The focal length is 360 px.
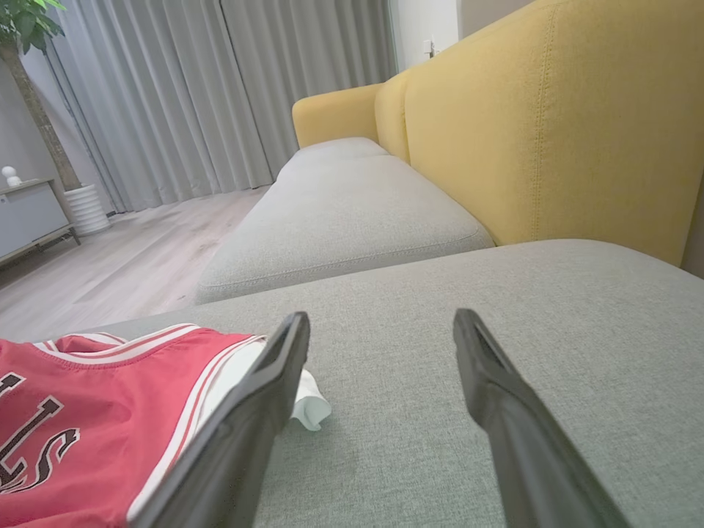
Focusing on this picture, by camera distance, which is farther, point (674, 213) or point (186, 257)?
point (186, 257)

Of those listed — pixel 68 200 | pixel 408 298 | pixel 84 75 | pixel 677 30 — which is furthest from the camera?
pixel 84 75

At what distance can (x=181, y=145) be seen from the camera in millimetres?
3565

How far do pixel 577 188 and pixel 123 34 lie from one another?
12.905 feet

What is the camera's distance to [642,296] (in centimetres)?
30.5

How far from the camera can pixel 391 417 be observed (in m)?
0.227

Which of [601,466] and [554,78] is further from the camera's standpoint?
[554,78]

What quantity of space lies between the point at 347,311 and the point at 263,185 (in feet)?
11.751

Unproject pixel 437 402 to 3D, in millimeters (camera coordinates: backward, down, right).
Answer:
(-230, 92, 57)

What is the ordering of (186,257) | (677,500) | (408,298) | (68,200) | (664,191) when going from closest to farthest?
(677,500)
(408,298)
(664,191)
(186,257)
(68,200)

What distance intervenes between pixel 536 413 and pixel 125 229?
3465 millimetres

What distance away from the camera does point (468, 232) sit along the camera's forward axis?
0.644 m

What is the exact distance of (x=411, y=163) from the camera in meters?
1.540

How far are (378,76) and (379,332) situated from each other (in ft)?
11.788

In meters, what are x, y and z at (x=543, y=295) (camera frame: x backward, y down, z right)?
(-0.330, 0.029, 0.182)

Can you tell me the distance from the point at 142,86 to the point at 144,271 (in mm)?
2307

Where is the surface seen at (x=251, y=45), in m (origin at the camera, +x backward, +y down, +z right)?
(-3.314, -1.890, -0.860)

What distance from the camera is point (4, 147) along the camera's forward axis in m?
2.667

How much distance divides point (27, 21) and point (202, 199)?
1.646 meters

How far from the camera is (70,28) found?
10.448 ft

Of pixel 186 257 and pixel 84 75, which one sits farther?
pixel 84 75

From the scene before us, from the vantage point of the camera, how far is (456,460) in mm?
193

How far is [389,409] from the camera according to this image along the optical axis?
23.2cm
